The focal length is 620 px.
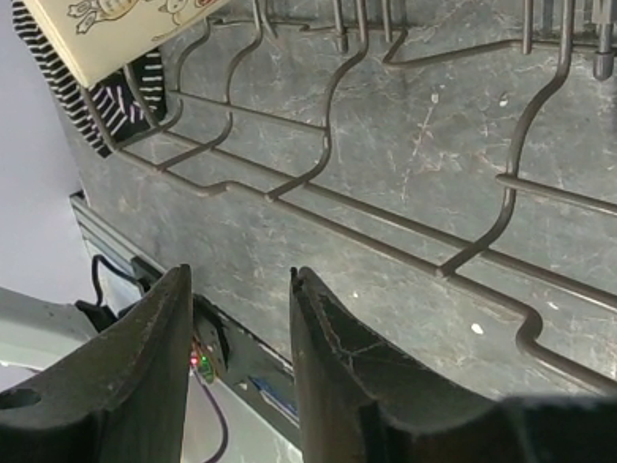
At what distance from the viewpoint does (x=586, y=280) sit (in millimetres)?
281

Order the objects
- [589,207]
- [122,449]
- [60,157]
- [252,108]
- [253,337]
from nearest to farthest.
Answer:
[122,449] < [589,207] < [252,108] < [253,337] < [60,157]

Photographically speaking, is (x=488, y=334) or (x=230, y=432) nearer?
(x=488, y=334)

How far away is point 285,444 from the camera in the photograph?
0.65 meters

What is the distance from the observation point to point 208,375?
0.71 metres

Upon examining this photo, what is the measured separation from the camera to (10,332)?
1.621ft

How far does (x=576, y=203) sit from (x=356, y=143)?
129 mm

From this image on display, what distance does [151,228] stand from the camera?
0.69 meters

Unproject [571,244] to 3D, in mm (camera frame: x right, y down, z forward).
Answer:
(113, 5, 277)

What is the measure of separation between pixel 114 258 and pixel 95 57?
2.034ft

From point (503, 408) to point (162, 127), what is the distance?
52.0 cm

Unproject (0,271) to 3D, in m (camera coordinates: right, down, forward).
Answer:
(-0.461, 0.060, 0.884)

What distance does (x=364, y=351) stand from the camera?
0.10 m

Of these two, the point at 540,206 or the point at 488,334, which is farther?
the point at 488,334

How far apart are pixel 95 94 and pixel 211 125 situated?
165 millimetres

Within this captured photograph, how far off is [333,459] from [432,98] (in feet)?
0.81

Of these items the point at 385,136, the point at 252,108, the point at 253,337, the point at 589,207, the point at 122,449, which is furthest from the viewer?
the point at 253,337

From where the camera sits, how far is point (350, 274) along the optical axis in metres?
0.42

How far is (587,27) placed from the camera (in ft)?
0.76

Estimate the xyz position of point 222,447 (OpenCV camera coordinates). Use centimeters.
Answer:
(-11.7, 29.1, 82.7)

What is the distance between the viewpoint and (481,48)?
0.27 meters

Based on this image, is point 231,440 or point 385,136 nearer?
point 385,136

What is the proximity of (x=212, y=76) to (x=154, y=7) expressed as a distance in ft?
0.56
